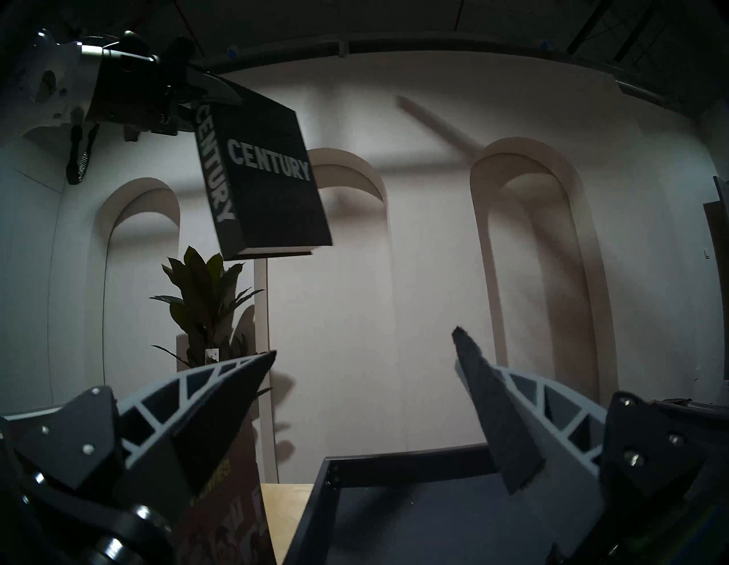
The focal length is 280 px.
distance from camera to the surface at (446, 401): 1.41 m
further back: the surface at (178, 316) or the surface at (133, 241): the surface at (133, 241)
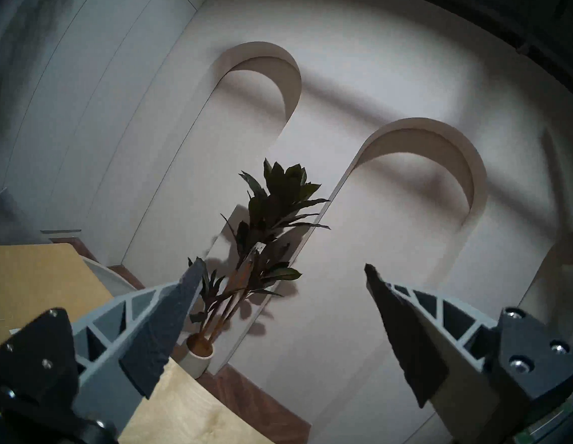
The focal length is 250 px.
distance from camera to the surface at (517, 226): 1.18 m
further back: the surface at (118, 196) or the surface at (245, 414): the surface at (118, 196)
